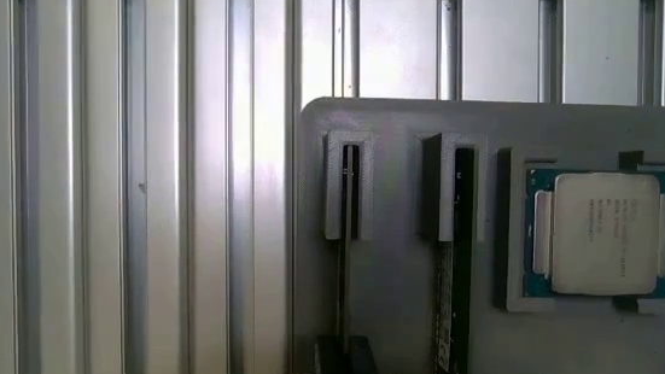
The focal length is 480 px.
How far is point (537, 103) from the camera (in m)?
0.18
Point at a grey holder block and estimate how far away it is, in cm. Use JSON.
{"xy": [404, 297], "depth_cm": 17.5}
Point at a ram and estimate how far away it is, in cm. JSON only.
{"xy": [342, 261], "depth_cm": 16.7}
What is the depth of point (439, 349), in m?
0.17
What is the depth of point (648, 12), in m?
0.19
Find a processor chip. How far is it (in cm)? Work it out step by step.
Location: (602, 229)
Opposite edges: (599, 294), (600, 171)
Size in the image = sqrt((600 - 599)^2 + (294 - 171)^2) = 123 px
Physical size: about 4.3 cm
Distance from the camera = focal length * physical size / size in the image = 480 * 4.3 / 123 = 16.8 cm
